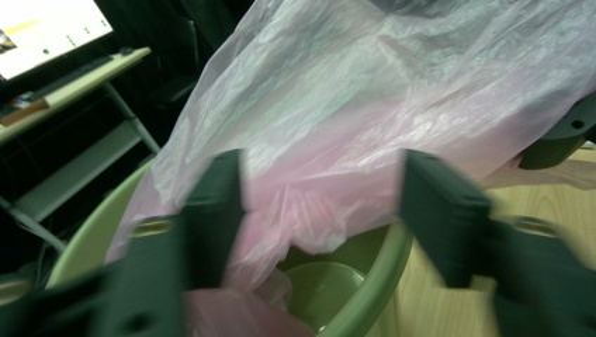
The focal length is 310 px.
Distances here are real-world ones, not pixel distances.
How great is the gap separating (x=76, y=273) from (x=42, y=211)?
1.781 metres

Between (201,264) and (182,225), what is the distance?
0.48 inches

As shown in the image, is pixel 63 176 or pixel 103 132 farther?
pixel 103 132

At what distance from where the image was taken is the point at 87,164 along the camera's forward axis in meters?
1.715

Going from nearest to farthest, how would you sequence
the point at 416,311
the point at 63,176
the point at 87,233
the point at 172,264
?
the point at 172,264 < the point at 87,233 < the point at 416,311 < the point at 63,176

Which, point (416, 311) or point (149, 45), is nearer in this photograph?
point (416, 311)

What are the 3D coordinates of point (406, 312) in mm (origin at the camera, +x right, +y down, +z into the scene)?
(105, 137, 287)

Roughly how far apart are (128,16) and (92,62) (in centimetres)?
37.2

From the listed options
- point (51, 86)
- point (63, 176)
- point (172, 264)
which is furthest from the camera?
point (63, 176)

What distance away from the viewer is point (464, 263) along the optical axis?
0.254ft

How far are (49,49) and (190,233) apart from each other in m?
1.977

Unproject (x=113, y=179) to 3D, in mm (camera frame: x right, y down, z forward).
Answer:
(-1217, 73, 2007)

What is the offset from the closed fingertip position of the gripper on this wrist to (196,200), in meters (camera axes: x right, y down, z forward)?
(-0.036, 0.001, -0.036)

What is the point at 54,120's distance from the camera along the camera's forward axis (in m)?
1.634

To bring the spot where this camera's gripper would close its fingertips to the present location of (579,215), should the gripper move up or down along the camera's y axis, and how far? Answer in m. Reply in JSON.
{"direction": "down", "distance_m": 0.041}

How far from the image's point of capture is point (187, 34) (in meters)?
1.834

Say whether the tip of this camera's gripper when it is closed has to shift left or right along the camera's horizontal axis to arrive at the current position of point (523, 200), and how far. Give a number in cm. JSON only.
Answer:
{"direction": "right", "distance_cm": 24.2}

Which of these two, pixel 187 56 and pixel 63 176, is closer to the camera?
pixel 63 176

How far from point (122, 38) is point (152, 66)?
257 mm

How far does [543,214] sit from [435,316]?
164mm

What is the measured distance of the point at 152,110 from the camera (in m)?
2.096

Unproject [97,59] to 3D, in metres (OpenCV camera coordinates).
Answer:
(-1.044, -0.570, 1.583)

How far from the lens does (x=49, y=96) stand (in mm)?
1319

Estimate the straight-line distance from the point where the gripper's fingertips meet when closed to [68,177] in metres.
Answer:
1.979

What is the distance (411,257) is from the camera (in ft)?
1.071

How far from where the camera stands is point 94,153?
174.5 centimetres

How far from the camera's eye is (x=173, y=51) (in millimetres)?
2052
